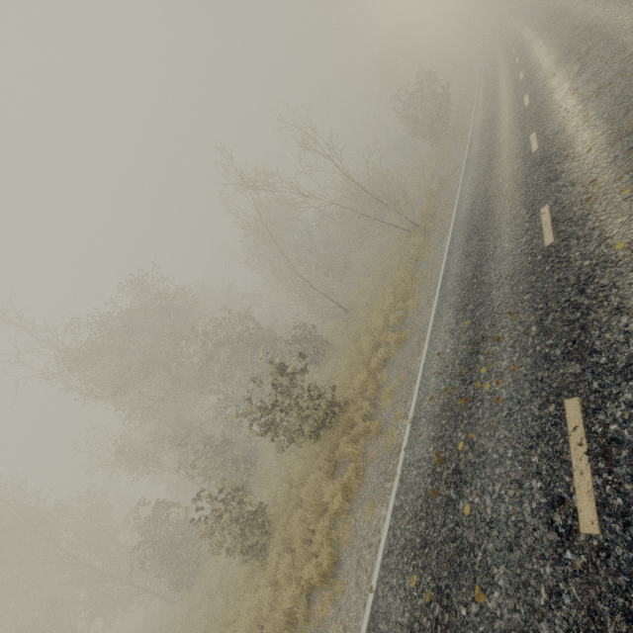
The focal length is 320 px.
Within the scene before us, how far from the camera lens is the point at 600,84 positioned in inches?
314

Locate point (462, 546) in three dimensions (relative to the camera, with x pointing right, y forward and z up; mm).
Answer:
(1903, 4129, -3000)

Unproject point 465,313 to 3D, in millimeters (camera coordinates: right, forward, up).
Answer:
(3548, 7543, 83)

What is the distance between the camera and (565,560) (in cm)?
305

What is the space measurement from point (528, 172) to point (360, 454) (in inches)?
357

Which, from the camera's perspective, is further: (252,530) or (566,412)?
(252,530)

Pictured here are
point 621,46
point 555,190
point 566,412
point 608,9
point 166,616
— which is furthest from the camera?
point 166,616

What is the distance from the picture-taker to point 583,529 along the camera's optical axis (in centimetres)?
306

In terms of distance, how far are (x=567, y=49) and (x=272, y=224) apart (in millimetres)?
14366

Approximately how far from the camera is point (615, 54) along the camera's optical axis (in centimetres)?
822

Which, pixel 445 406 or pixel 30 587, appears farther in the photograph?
pixel 30 587

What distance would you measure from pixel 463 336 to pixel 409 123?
2897 cm

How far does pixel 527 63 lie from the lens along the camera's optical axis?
53.2ft

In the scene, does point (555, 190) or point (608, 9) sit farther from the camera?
point (608, 9)

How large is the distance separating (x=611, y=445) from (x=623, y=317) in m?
1.66

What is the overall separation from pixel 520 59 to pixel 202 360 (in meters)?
25.2

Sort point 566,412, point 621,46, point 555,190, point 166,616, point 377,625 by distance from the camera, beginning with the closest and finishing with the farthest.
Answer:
1. point 566,412
2. point 377,625
3. point 555,190
4. point 621,46
5. point 166,616

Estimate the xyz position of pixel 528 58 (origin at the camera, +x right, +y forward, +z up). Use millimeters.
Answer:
(11165, 16656, 13559)

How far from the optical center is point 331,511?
7797 mm

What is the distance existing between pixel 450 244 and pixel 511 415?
26.8ft

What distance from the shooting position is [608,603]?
2.62 meters

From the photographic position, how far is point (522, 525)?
3.59 metres
